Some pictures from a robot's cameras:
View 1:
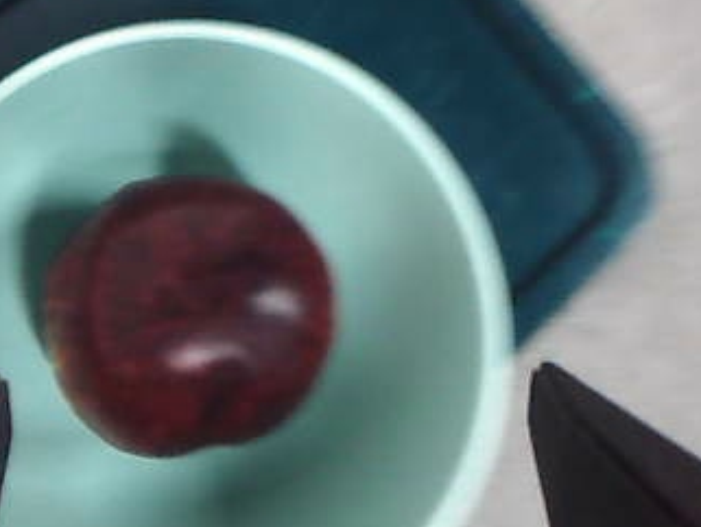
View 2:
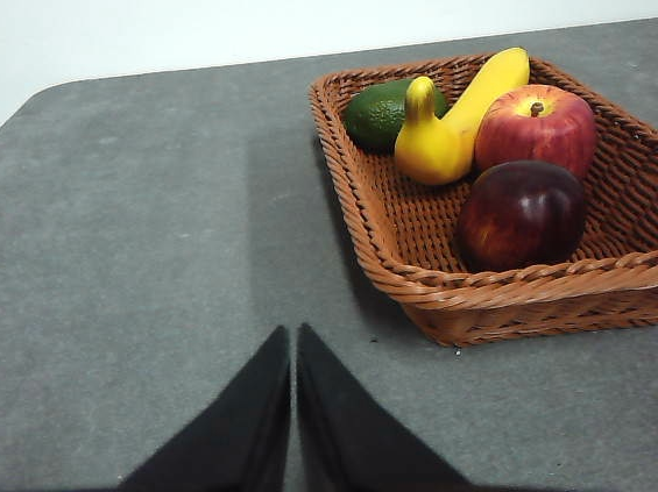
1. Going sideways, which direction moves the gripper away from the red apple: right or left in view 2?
Left
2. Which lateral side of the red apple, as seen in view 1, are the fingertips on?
Right
